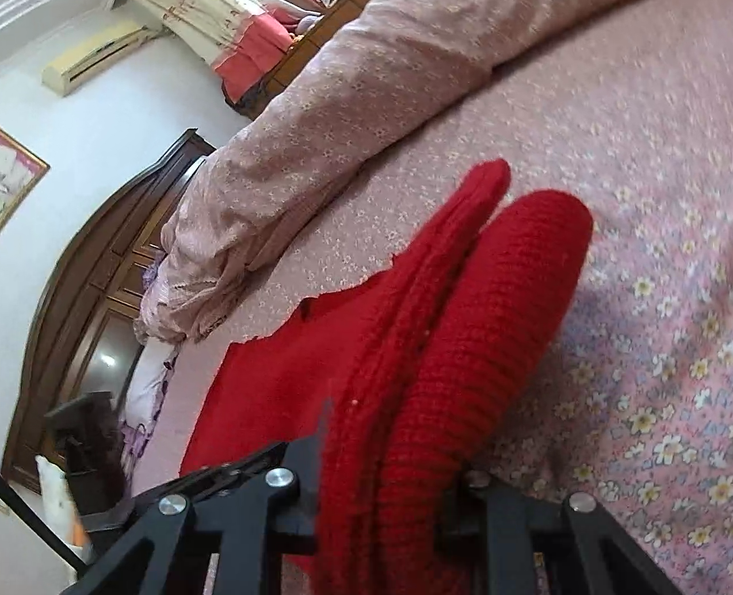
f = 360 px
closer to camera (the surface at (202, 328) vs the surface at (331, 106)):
the surface at (331, 106)
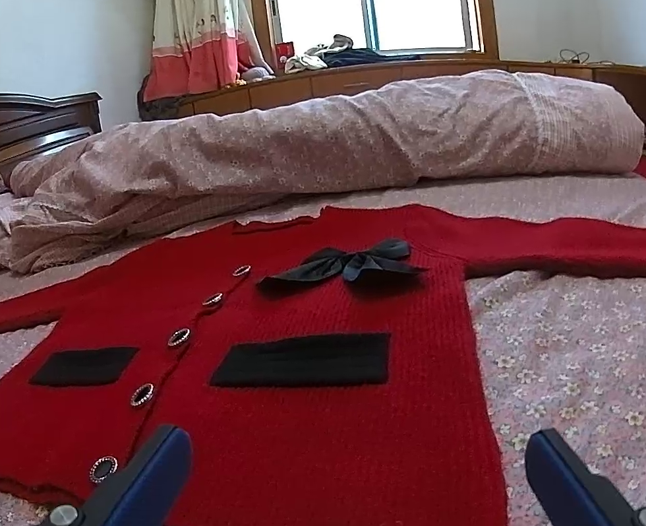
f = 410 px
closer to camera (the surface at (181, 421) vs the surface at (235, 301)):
the surface at (181, 421)
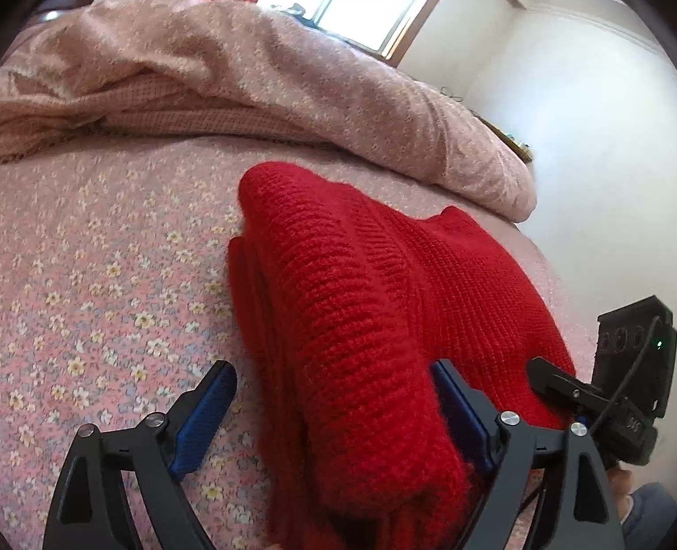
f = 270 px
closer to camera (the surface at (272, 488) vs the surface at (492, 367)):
the surface at (272, 488)
